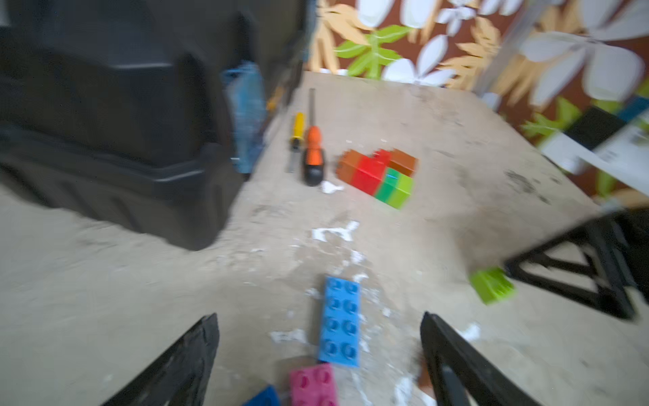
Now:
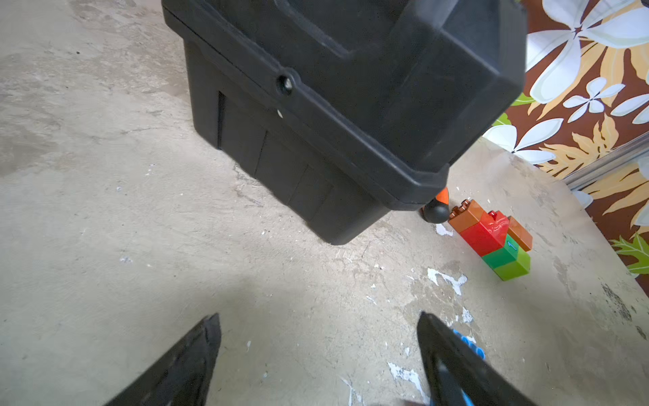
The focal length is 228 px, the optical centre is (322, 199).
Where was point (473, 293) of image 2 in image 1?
[364, 234]
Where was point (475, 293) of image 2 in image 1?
[367, 232]
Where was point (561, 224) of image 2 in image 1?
[465, 133]
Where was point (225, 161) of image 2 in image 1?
[66, 217]
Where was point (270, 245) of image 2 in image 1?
[128, 278]
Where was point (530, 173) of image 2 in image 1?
[433, 95]
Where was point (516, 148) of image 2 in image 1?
[419, 77]
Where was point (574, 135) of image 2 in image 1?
[460, 45]
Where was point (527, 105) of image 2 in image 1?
[407, 34]
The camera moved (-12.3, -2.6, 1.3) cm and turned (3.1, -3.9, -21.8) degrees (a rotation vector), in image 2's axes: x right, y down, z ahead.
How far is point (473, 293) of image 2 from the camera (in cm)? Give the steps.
Same point in image 1: (364, 234)
Lens distortion: small
Corrected for the turn = (364, 234) rotated by (-3.1, 3.9, 21.8) degrees = (362, 263)
Disparity in x = 362 - 473 = -111 px
Pixels from centre = 362 - 322 = 40 px
Depth = (focal length × move right - pixels from centre × move ahead) / disparity = (228 × (-12.3) - 40 × 1.3) / (-111) = (-2804.4 - 52) / (-111) = -2856.4 / (-111) = 25.7 cm
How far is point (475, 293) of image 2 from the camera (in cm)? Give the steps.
Same point in image 1: (367, 232)
Lens distortion: small
Corrected for the turn = (367, 232) rotated by (-3.1, 3.9, 21.8) degrees = (365, 263)
Disparity in x = 365 - 475 = -110 px
Pixels from centre = 365 - 322 = 43 px
Depth = (focal length × move right - pixels from centre × move ahead) / disparity = (228 × (-12.3) - 43 × 1.3) / (-110) = (-2804.4 - 55.9) / (-110) = -2860.3 / (-110) = 26.0 cm
